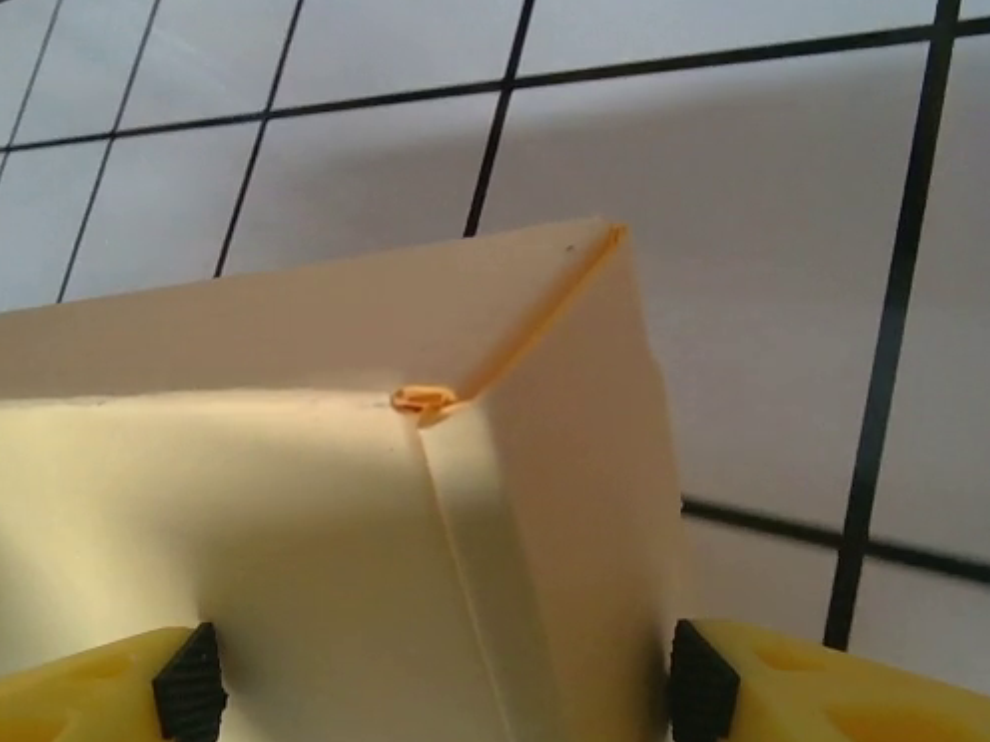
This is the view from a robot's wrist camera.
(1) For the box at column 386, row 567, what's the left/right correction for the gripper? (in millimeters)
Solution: left 5
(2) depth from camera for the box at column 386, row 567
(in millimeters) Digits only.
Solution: 71
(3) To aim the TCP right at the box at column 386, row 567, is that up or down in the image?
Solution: up
